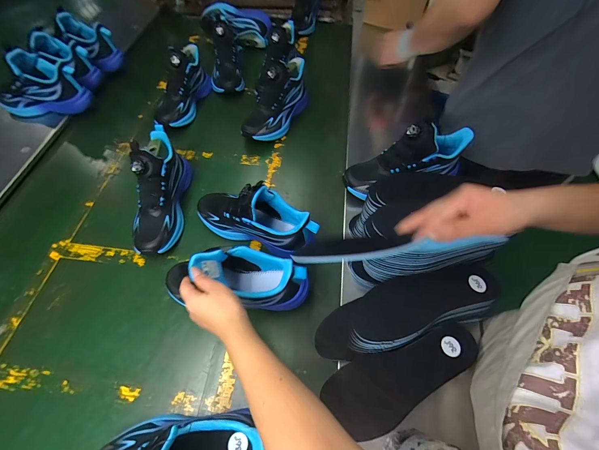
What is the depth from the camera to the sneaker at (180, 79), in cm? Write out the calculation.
Edge pixels: (193, 43), (173, 127)
Actual size parallel to the image plane ≈ 25.1 cm
Apparent size = √((193 - 173)² + (127 - 43)²) = 86 px
Focal length ≈ 270 px
Depth = focal length × actual size / apparent size = 270 × 25.1 / 86 = 78.8 cm
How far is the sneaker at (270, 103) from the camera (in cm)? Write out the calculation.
Edge pixels: (300, 56), (262, 141)
Actual size parallel to the image plane ≈ 24.4 cm
Apparent size = √((300 - 262)² + (141 - 56)²) = 93 px
Depth = focal length × actual size / apparent size = 270 × 24.4 / 93 = 70.8 cm
